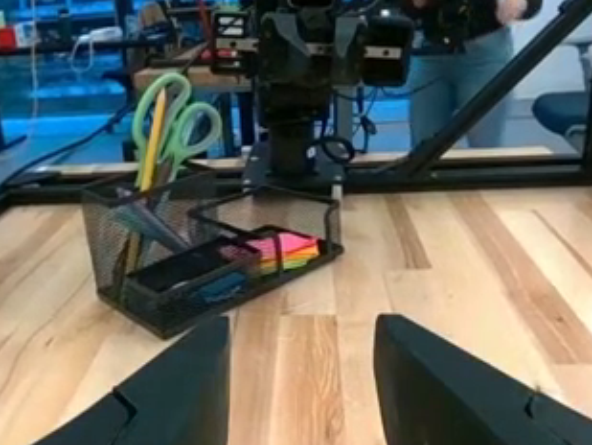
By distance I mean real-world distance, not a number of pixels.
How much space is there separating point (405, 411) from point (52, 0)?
4.09m

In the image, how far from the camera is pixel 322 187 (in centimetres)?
74.6

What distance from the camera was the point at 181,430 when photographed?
0.215 feet

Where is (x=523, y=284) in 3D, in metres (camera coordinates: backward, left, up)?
(-0.527, -0.187, -0.052)

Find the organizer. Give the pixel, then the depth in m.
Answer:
[207,261], 0.516 m

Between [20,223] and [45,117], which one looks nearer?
[20,223]

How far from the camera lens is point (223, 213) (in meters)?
0.71

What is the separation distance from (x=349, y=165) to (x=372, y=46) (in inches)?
8.83

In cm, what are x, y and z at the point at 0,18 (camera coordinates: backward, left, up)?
(-370.0, 181.6, 125.5)

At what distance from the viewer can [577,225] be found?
2.109 ft

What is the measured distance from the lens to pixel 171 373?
0.08 m

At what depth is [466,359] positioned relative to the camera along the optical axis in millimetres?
87

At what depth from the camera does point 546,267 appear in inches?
21.78

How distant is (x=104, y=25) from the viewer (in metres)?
3.65

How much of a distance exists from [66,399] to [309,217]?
36.0 centimetres

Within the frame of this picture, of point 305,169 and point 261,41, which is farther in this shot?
point 305,169

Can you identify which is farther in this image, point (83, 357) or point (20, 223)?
point (20, 223)

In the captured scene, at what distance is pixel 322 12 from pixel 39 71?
3652mm
